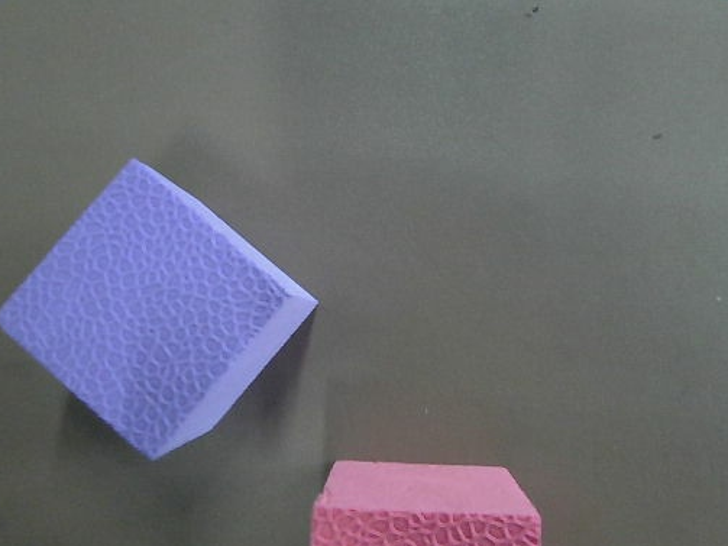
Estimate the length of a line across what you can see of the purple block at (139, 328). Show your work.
Real size ≈ 6.2 cm
Edges: (80, 397), (227, 228)
Size in the image = sqrt((227 - 80)^2 + (397 - 228)^2) = 224 px
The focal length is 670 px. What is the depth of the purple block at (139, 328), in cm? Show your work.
Distance from the camera = focal length * real size / size in the image = 670 * 6.2 / 224 = 18.5 cm
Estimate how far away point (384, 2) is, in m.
0.251
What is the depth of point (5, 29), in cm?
25.6
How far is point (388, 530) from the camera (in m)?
0.176
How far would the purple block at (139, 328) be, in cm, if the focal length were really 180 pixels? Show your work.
Distance from the camera = focal length * real size / size in the image = 180 * 6.2 / 224 = 5.0 cm
